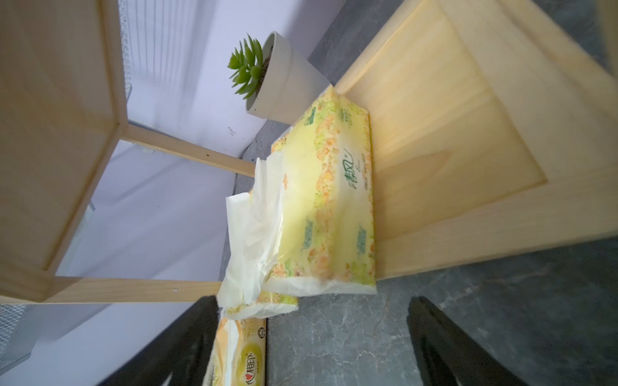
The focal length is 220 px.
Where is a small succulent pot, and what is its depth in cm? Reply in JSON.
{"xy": [294, 83], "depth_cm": 24.8}
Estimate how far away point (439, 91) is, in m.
0.133
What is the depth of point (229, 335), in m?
0.278
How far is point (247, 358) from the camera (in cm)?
24.6
